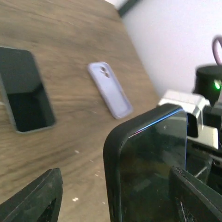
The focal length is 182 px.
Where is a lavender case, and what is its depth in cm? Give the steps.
Position in the image: (110, 90)
Endpoints: (96, 62), (125, 116)
Size in pixels = sqrt((125 - 96)^2 + (116 - 62)^2) = 61 px
True size ≈ 15.8 cm
Distance = focal length * true size / size in pixels = 182 * 15.8 / 61 = 47.1 cm
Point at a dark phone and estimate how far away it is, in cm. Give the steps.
Position in the image: (22, 88)
Endpoints: (7, 47), (36, 130)
Size in pixels = sqrt((36 - 7)^2 + (130 - 47)^2) = 88 px
True size ≈ 14.7 cm
Distance = focal length * true size / size in pixels = 182 * 14.7 / 88 = 30.4 cm
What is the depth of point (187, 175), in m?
0.079
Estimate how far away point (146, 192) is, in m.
0.119
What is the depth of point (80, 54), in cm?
44.3
